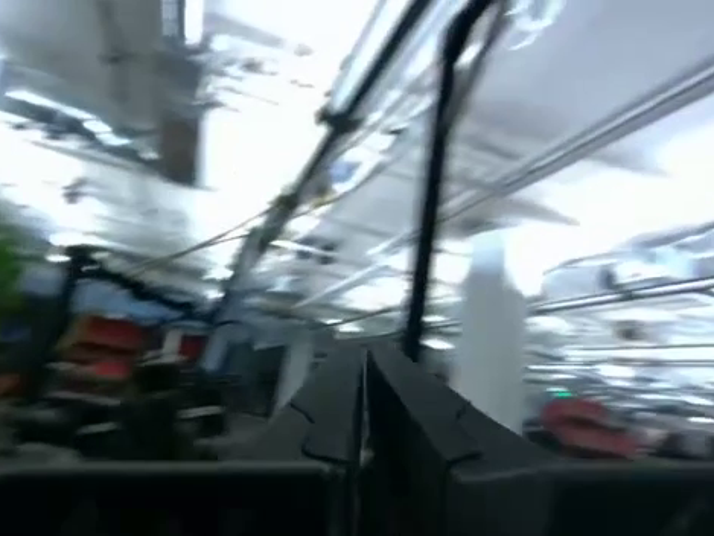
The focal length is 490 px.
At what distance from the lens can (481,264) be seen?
413.3cm

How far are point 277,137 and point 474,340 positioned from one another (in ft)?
7.31

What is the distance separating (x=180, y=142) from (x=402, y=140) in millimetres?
1540

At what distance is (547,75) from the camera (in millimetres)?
2465

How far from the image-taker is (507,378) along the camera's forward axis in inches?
156.40

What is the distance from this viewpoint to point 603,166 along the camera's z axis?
2992mm

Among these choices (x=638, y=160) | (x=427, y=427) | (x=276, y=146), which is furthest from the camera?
(x=276, y=146)

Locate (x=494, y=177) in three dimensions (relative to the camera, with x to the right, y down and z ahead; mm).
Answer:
(899, -599, 3350)

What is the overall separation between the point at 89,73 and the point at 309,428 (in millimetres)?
3618

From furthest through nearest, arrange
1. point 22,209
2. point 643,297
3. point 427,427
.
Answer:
1. point 22,209
2. point 643,297
3. point 427,427

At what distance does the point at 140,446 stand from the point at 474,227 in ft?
11.74

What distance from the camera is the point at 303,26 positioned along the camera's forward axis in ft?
7.70

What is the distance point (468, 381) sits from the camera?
13.223ft

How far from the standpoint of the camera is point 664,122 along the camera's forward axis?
2587 millimetres

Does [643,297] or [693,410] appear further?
[693,410]

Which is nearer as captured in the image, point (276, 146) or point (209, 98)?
point (209, 98)

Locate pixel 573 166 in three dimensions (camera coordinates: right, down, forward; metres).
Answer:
(1.287, -0.605, 3.057)

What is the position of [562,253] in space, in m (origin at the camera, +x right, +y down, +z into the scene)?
(1.615, -0.113, 4.024)

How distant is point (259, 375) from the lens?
16.054ft

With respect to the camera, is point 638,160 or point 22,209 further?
point 22,209

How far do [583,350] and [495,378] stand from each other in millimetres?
1132

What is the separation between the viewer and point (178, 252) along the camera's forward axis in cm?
483.3

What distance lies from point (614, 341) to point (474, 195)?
6.953 ft
